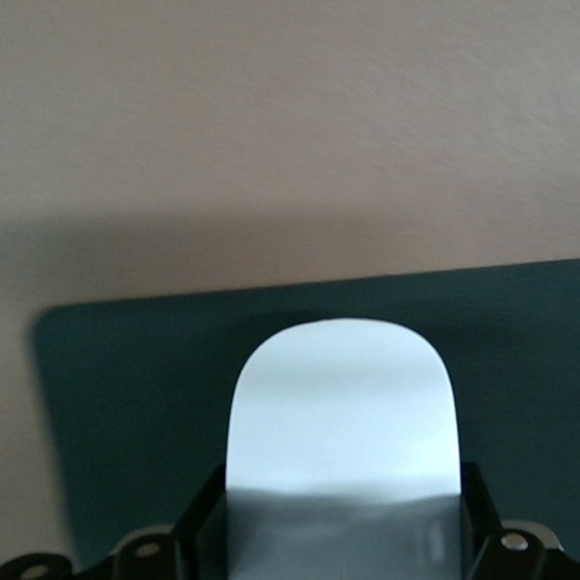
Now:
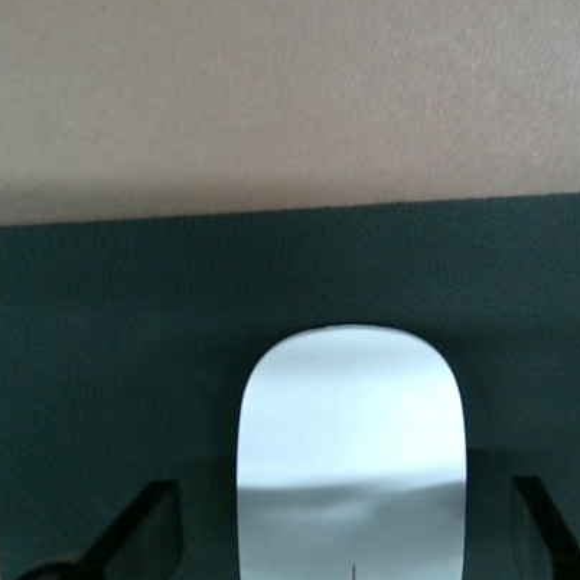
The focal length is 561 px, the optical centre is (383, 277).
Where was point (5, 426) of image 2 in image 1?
[83, 454]
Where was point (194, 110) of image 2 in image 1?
[222, 210]
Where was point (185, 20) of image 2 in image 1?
[214, 146]
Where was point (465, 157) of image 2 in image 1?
[429, 234]
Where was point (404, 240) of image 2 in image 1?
[386, 298]
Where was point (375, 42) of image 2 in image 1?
[357, 153]
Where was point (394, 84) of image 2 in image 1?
[372, 183]
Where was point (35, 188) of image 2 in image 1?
[105, 273]
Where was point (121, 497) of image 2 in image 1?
[174, 507]
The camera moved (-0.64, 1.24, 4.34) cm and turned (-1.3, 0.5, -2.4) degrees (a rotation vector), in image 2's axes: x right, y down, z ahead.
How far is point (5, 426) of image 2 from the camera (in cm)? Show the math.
Match in image 1: (83, 454)
Lens distortion: too large to triangulate
Estimated depth ≈ 14.7 cm
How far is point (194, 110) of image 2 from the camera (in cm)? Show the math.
Match in image 1: (222, 210)
Lens distortion: small
With the camera's turn undone = (222, 210) rotated by (1.3, -0.5, 2.4) degrees = (219, 190)
Disparity in y = 190 - 110 = 80 px
Pixels from centre = 190 - 277 = -87 px
Depth = (focal length × move down - pixels from centre × move ahead) / disparity = (561 × 1.24 - (-87) × 4.34) / 80 = (695.64 - (-377.58)) / 80 = 1073.22 / 80 = 13.4 cm
